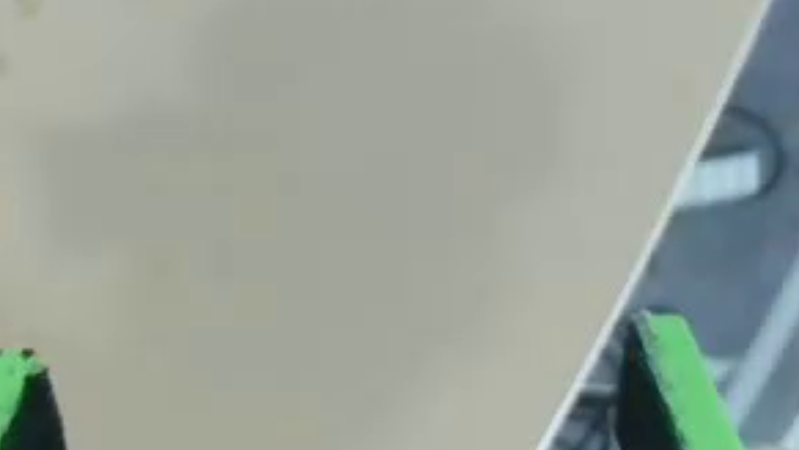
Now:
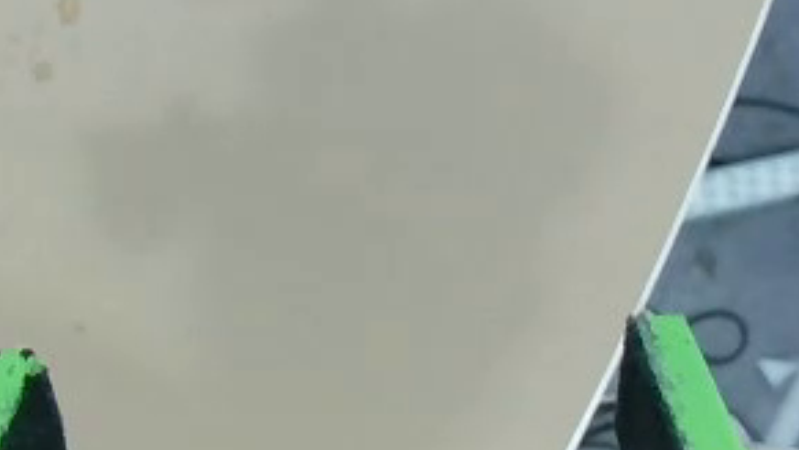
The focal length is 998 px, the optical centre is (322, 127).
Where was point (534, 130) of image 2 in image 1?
[507, 142]
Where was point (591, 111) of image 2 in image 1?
[567, 124]
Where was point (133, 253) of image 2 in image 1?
[89, 255]
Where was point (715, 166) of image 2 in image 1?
hidden
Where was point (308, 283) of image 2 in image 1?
[270, 291]
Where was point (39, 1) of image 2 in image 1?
out of view
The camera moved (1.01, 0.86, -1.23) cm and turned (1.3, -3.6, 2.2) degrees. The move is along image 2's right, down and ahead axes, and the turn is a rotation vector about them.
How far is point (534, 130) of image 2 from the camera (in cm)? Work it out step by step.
Match in image 1: (507, 142)
Lens distortion: small
Corrected for the turn = (507, 142) rotated by (-1.3, 3.6, -2.2) degrees = (574, 157)
Shift in x = 574 - 534 = 40 px
Pixels from centre = 574 - 322 = 252 px
Depth = (focal length * move right - pixels from centre * move ahead) / shift = (998 * 1.01 - 252 * (-1.23)) / 40 = (1007.98 - (-309.96)) / 40 = 1317.94 / 40 = 32.9 cm
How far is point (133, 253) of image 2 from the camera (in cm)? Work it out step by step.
Match in image 1: (89, 255)
Lens distortion: small
Corrected for the turn = (89, 255) rotated by (-1.3, 3.6, -2.2) degrees = (159, 284)
Shift in y = 284 - 253 = 31 px
Pixels from centre = 284 - 127 = 157 px
Depth = (focal length * move down - pixels from centre * move ahead) / shift = (998 * 0.86 - 157 * (-1.23)) / 31 = (858.28 - (-193.11)) / 31 = 1051.39 / 31 = 33.9 cm
